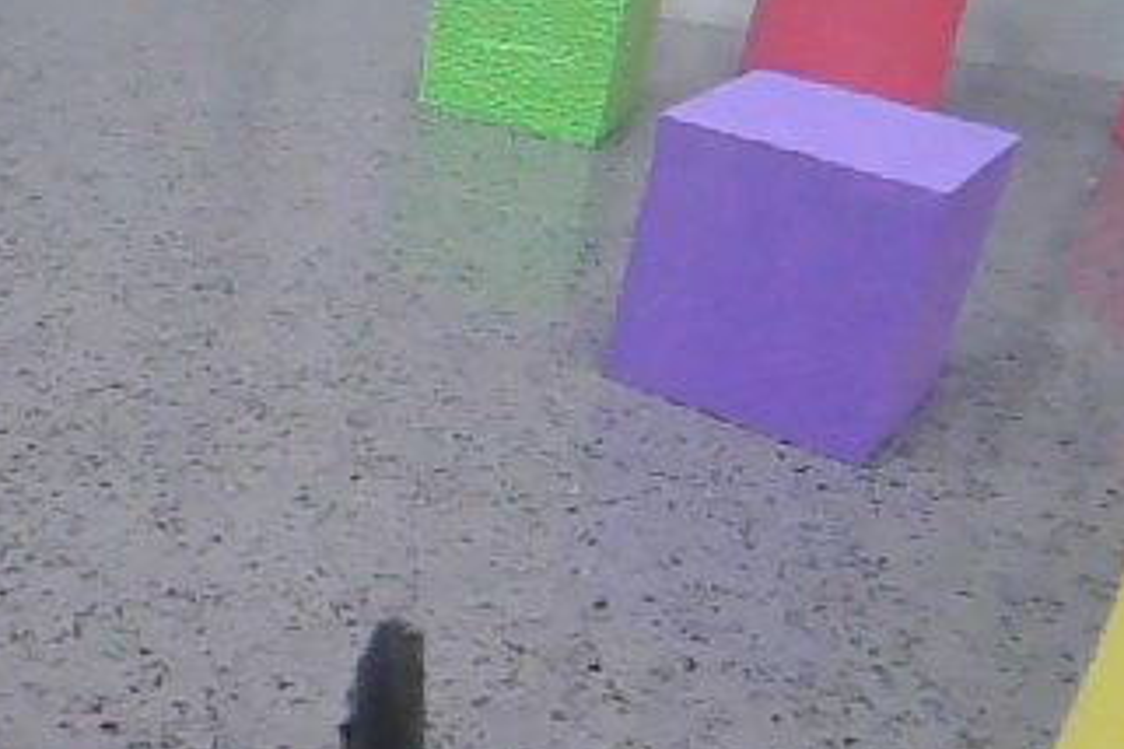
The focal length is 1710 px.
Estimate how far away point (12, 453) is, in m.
0.311
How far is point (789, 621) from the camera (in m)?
0.294
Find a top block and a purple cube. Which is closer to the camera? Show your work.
Top block: pixel (859, 5), depth ≈ 58.4 cm
Purple cube: pixel (814, 222), depth ≈ 34.0 cm
Compare the depths: 34.0 < 58.4
Answer: purple cube
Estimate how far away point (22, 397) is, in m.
0.333
